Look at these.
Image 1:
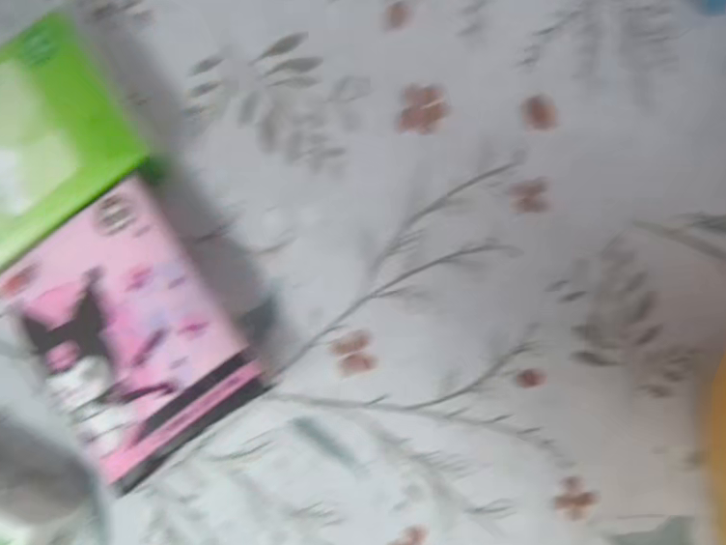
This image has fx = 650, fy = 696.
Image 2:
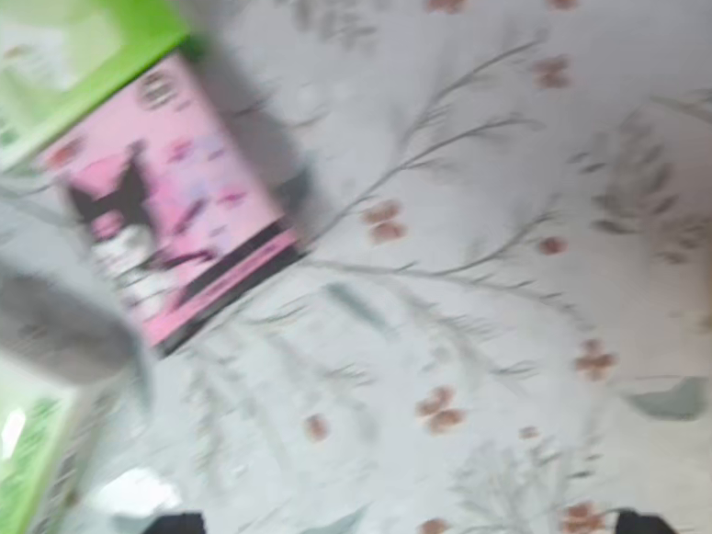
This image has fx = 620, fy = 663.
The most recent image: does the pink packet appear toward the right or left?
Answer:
left
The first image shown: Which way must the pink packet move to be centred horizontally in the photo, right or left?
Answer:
right
